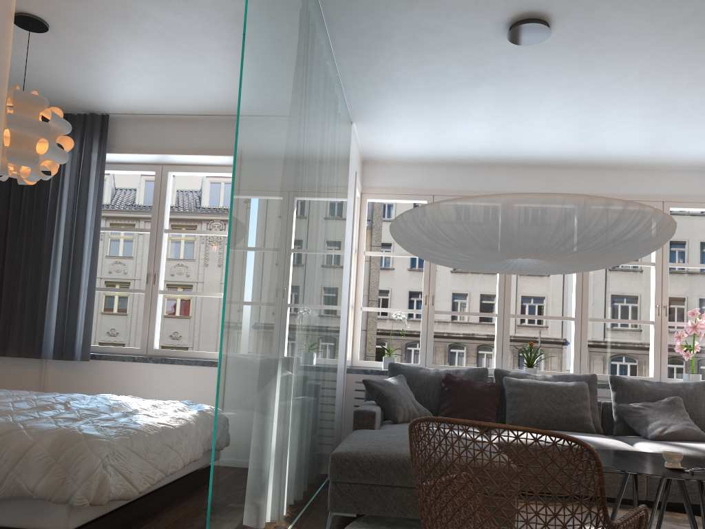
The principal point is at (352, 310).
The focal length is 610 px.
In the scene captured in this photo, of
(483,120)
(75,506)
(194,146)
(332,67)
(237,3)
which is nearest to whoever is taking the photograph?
(75,506)

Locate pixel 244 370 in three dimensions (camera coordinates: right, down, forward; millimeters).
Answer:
(-387, 217, 2184)

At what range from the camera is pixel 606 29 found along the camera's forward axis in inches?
133

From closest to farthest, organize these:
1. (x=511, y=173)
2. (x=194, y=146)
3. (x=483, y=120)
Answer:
1. (x=483, y=120)
2. (x=194, y=146)
3. (x=511, y=173)

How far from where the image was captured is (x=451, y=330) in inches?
2387

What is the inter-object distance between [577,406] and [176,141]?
3.84 meters

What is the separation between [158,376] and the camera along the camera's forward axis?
16.1 ft

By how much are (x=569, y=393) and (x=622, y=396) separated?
0.46m

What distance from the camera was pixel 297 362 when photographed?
10.3ft

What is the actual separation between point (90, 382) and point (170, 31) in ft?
9.20

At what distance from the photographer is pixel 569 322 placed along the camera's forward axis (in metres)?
55.6

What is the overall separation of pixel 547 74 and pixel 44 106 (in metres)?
3.12

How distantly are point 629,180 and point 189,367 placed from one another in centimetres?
424

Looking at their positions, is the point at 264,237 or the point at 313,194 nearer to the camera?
the point at 264,237

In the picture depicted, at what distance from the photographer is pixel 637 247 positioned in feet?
9.60

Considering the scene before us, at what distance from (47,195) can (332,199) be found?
2.55 meters

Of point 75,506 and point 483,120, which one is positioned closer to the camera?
point 75,506

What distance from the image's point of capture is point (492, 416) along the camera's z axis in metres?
4.65

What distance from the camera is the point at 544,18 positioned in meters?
3.30

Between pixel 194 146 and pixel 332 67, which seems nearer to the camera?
pixel 332 67

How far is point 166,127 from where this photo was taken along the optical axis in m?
5.07

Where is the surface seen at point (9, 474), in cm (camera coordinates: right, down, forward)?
(-132, 63, 235)

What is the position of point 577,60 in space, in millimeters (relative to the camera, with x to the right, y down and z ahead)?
(1383, -1529, 3735)
